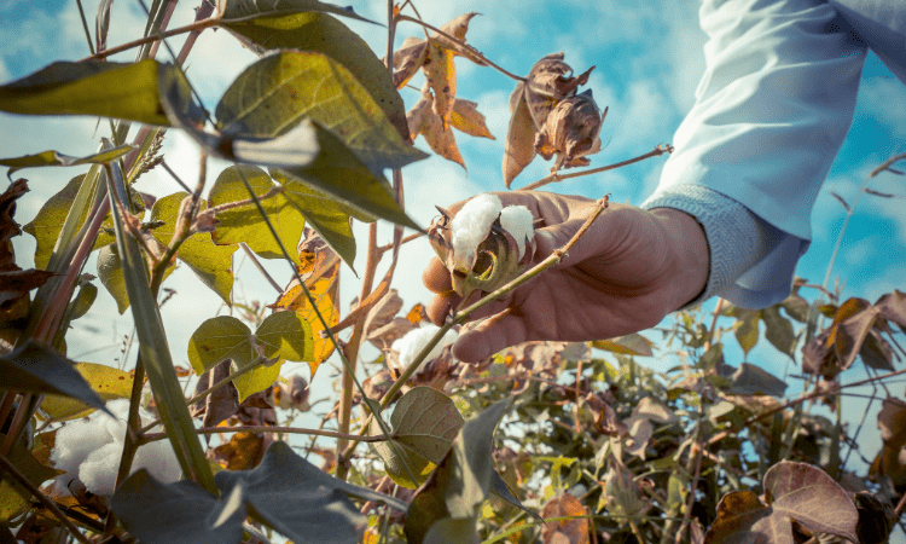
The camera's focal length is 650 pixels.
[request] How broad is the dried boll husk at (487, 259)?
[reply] 4.3 centimeters
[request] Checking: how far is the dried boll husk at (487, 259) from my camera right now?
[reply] Close to 28.8 centimeters.
